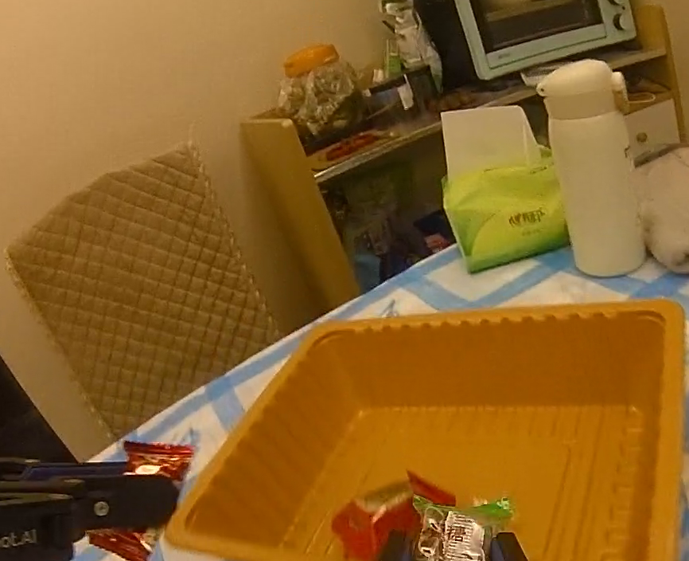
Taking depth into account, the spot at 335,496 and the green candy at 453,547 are 27 centimetres apart.
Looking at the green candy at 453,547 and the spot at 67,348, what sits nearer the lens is the green candy at 453,547.
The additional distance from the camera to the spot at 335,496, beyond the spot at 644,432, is 7 centimetres.
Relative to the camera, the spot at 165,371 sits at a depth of 117 centimetres.
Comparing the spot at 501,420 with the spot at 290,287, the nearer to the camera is the spot at 501,420.
